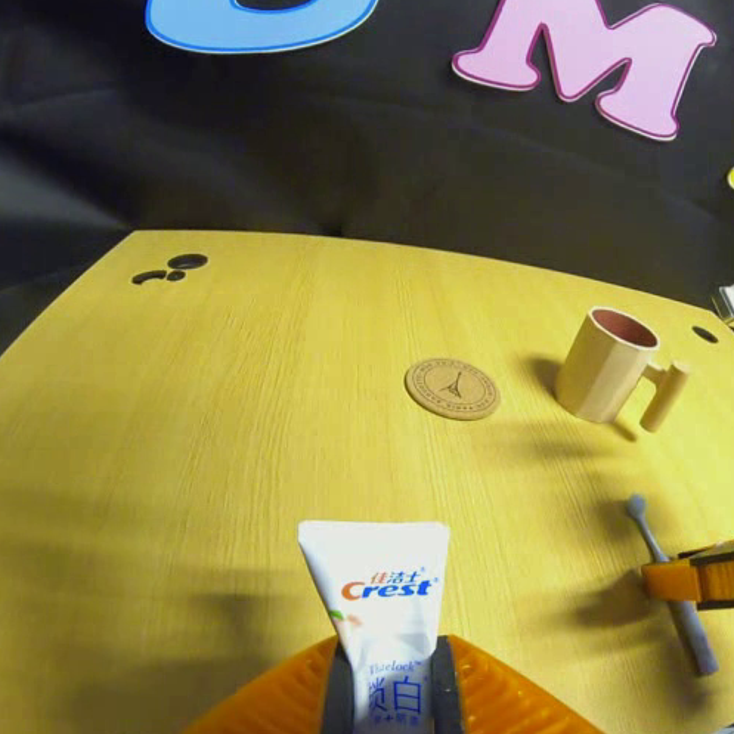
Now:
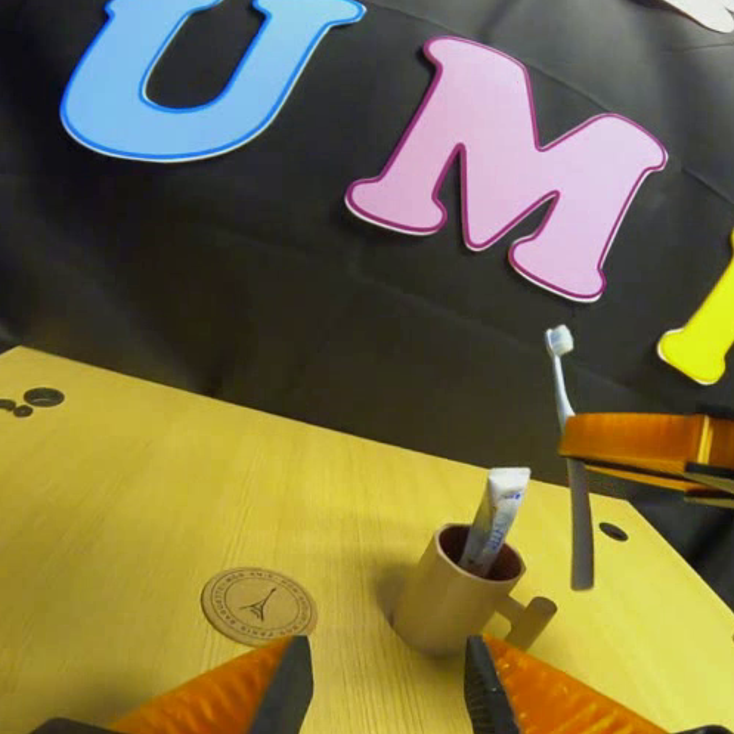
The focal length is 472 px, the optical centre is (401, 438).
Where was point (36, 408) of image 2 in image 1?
[186, 271]
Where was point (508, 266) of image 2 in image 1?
[597, 113]
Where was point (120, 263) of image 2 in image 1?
[238, 135]
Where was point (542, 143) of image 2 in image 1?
[610, 23]
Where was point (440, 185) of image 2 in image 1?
[531, 53]
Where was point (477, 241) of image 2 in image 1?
[569, 94]
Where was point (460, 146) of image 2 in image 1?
[542, 25]
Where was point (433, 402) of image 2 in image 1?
[541, 226]
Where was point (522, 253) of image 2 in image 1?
[607, 103]
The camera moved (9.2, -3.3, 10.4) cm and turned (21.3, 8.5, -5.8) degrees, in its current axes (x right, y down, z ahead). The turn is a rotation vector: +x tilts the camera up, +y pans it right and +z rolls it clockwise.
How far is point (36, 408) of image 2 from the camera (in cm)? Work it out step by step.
In image 1: (186, 271)
Lens distortion: too large to triangulate
Depth ~ 44.6 cm
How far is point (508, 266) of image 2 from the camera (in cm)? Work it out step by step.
In image 1: (597, 113)
Lens distortion: too large to triangulate
Depth ~ 54.6 cm
